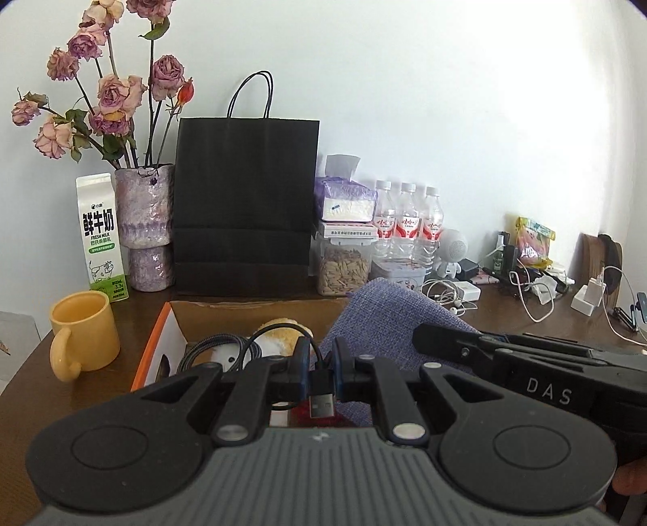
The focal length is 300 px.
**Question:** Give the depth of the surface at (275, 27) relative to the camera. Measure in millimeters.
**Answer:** approximately 486 mm

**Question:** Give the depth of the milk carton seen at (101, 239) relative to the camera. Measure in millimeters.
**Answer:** approximately 424 mm

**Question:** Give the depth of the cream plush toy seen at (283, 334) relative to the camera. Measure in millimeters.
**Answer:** approximately 325 mm

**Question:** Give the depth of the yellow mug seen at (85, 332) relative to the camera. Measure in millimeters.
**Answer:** approximately 281 mm

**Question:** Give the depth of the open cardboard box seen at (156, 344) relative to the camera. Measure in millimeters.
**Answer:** approximately 280 mm

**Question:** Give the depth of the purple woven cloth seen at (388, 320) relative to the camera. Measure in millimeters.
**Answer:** approximately 185 mm

